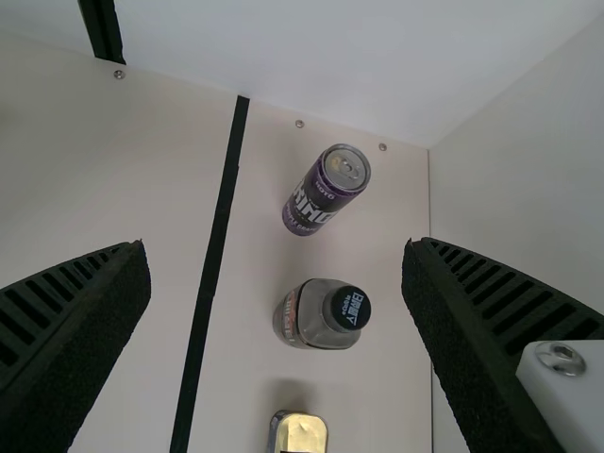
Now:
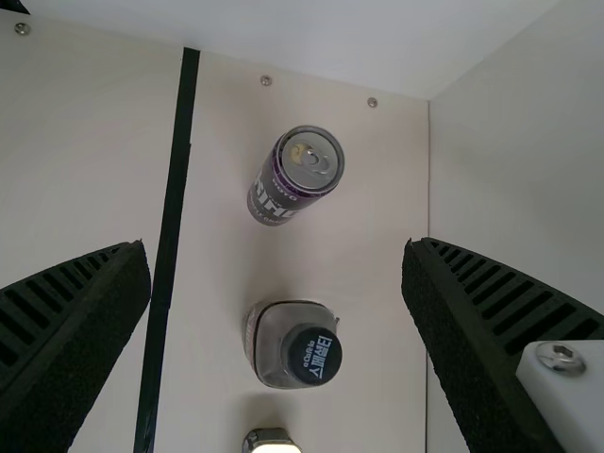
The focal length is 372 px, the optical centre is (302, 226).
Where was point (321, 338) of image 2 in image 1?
[355, 294]
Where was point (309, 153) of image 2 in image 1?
[344, 163]
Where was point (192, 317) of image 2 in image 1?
[233, 306]
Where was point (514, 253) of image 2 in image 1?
[502, 257]
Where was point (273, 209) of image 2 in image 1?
[309, 212]
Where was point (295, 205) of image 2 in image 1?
[331, 205]
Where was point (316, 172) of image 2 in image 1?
[350, 177]
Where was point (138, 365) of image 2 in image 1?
[185, 343]
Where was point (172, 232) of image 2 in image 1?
[220, 234]
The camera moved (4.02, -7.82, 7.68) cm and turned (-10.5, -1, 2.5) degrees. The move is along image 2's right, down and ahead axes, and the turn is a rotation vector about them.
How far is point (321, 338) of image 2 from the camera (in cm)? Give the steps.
Same point in image 1: (355, 294)
Lens distortion: small
With the camera's turn undone = (355, 294) rotated by (10.5, 1, -2.5) degrees = (362, 223)
Shift in y = 223 − 338 = -115 px
Pixels from centre = 223 − 226 = -3 px
Depth = (focal length × move down − pixels from centre × move ahead) / shift = (372 × (-7.82) − (-3) × 7.68) / (-115) = (-2909.04 − (-23.04)) / (-115) = -2886 / (-115) = 25.1 cm
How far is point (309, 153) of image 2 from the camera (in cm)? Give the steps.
Same point in image 1: (344, 163)
Lens distortion: small
With the camera's turn undone = (344, 163) rotated by (10.5, 1, -2.5) degrees = (348, 88)
Shift in y = 88 − 153 = -65 px
Pixels from centre = 88 − 226 = -138 px
Depth = (focal length × move down − pixels from centre × move ahead) / shift = (372 × (-7.82) − (-138) × 7.68) / (-65) = (-2909.04 − (-1059.84)) / (-65) = -1849.2 / (-65) = 28.4 cm
